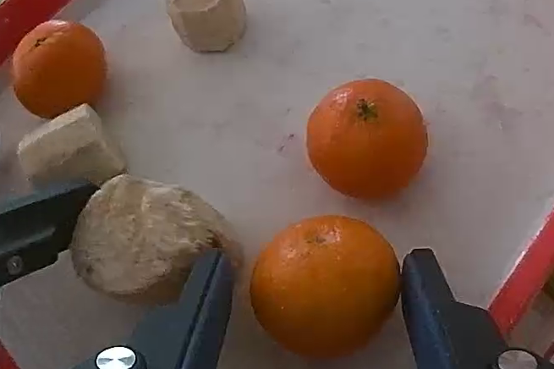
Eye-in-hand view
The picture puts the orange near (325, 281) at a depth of 0.101 meters.
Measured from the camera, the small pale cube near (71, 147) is 0.145 meters away.
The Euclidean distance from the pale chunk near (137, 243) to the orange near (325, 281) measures 0.049 meters.
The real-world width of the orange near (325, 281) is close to 0.033 meters.
